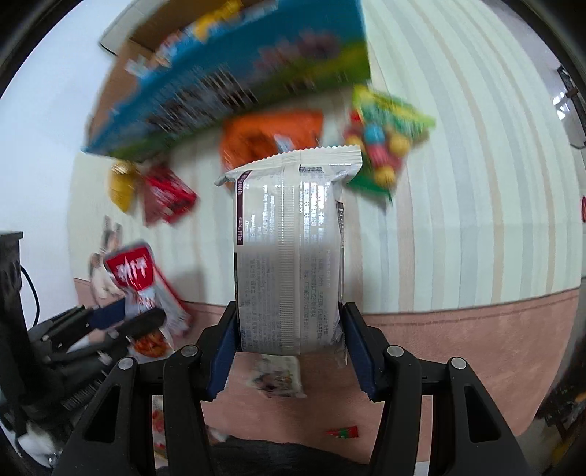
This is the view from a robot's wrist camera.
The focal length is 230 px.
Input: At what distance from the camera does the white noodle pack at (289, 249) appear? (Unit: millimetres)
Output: roughly 96 millimetres
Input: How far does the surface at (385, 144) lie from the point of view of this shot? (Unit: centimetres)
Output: roughly 15.8 centimetres
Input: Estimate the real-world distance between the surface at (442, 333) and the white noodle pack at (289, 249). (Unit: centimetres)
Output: roughly 18.0 centimetres
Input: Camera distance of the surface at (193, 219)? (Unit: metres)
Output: roughly 0.258 metres
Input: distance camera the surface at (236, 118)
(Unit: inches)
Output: roughly 8.2 inches
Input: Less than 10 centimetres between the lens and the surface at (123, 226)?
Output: no
